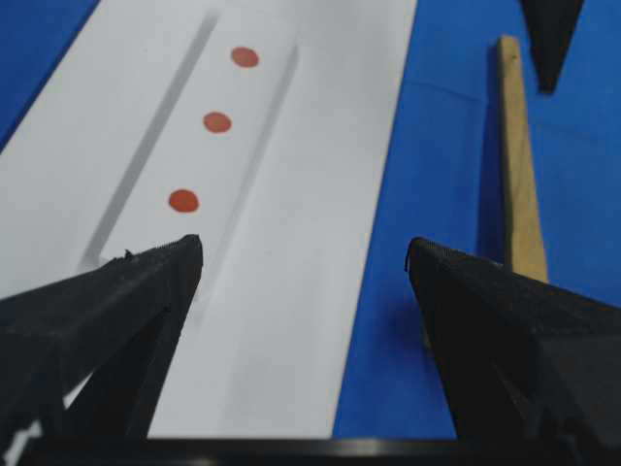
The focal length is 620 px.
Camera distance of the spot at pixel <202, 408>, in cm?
I'd estimate 30.6 centimeters.
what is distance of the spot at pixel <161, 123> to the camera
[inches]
15.4 inches or so.
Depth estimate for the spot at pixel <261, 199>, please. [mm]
Maybe 377 millimeters.
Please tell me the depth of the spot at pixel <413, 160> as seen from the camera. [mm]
Maybe 423 millimeters.
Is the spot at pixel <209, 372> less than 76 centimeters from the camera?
yep
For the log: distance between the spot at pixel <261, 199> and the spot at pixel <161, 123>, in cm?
8.2 centimeters or so.
